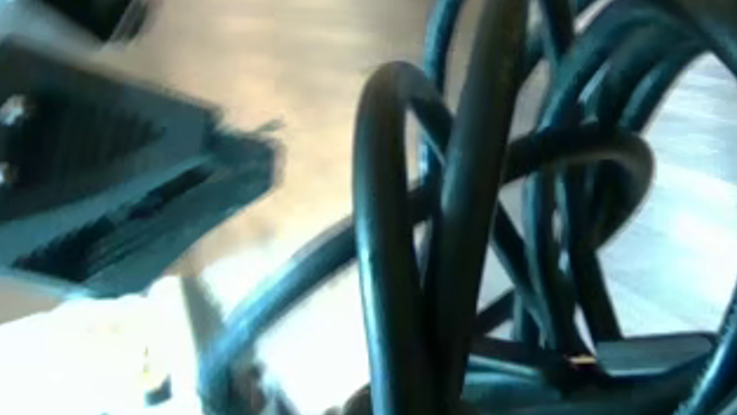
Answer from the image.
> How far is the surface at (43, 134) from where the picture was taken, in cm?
22.1
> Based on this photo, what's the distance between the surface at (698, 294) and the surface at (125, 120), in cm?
16.1
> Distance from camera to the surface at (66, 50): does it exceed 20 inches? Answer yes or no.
No
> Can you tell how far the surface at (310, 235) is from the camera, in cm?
46.5
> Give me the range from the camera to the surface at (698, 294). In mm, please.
191
